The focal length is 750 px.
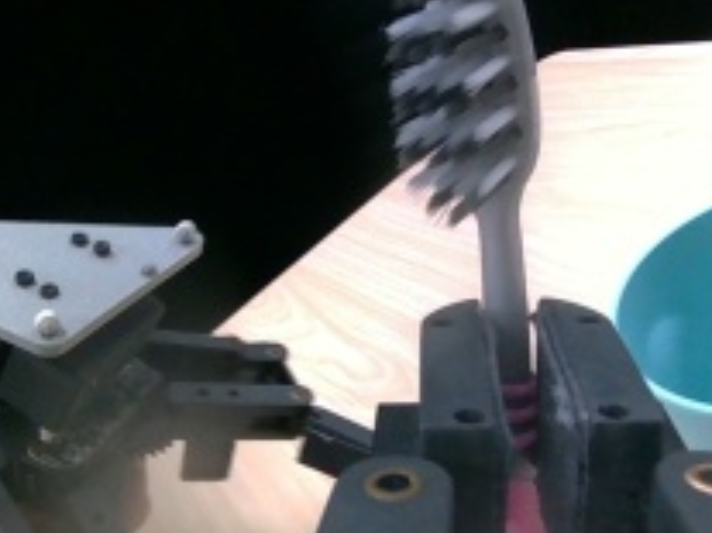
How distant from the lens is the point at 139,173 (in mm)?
1206

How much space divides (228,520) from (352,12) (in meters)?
1.001

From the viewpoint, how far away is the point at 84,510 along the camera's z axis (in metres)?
0.221

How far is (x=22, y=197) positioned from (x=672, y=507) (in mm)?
1217

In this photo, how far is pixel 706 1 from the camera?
4.307 feet

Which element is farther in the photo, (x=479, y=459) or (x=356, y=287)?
(x=356, y=287)

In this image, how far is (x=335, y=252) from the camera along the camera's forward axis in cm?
59.2

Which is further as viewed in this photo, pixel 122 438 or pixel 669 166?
pixel 669 166

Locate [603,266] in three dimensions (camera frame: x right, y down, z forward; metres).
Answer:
(0.133, 0.000, 0.389)

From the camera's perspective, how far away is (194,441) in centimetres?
26.8

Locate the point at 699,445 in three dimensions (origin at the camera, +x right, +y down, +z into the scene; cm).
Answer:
(8.0, 4.2, 16.4)

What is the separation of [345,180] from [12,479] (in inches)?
44.12

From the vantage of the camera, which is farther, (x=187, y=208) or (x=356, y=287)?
(x=187, y=208)

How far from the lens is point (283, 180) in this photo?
128.5 centimetres

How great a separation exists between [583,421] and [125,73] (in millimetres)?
1186

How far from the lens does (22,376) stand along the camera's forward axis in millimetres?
222

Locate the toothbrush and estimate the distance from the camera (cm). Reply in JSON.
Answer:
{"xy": [472, 98], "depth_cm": 8.6}

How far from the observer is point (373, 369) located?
0.433m
